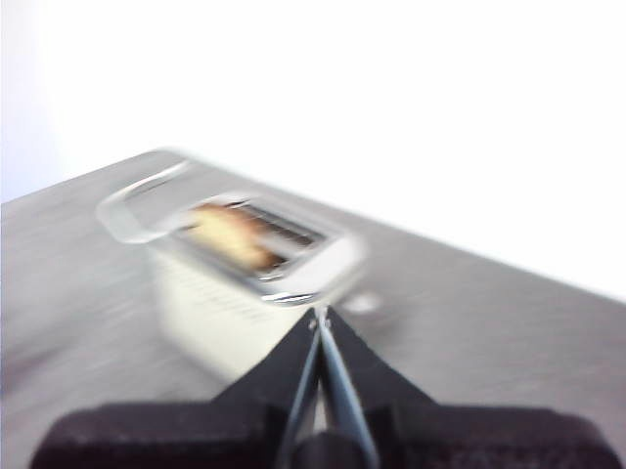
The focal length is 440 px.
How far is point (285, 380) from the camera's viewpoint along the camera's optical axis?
0.283ft

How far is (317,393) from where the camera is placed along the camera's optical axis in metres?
0.12

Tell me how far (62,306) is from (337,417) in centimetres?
69.5

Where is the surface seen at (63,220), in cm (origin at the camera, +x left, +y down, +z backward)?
(50.4, -2.5, -86.8)

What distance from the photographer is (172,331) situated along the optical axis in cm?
63.6

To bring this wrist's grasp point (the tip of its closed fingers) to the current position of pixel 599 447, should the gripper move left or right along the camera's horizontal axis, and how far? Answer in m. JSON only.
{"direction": "right", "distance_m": 0.033}

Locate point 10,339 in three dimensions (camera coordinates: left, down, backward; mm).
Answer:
(430, 148, -611)

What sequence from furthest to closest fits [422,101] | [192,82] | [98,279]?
[192,82] > [422,101] > [98,279]

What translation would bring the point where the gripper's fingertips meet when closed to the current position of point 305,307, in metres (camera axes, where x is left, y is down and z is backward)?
(0.016, 0.046, -0.323)

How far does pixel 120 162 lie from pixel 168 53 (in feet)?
0.96

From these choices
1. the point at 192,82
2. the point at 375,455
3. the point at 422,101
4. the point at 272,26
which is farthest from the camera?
the point at 192,82

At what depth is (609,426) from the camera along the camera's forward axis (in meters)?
0.52

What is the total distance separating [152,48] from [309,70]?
444mm

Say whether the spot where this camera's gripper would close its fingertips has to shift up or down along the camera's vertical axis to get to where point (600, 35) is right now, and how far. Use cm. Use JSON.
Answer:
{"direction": "up", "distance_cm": 30.0}

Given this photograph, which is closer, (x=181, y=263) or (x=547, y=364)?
(x=181, y=263)

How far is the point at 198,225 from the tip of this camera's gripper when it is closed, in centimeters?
43.4

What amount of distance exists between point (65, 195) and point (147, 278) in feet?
1.23

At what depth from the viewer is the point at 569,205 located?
71.4 cm

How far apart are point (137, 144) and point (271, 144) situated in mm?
419

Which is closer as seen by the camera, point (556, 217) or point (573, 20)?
point (573, 20)

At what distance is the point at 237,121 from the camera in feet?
3.41

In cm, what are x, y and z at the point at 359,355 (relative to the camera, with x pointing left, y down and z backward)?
(-0.9, 2.7, -9.7)

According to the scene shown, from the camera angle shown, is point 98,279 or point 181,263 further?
point 98,279

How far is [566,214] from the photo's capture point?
0.72 metres

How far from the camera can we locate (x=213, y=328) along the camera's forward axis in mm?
543

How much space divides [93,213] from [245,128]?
37.8 centimetres

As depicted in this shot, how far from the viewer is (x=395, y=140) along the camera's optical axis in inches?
32.97
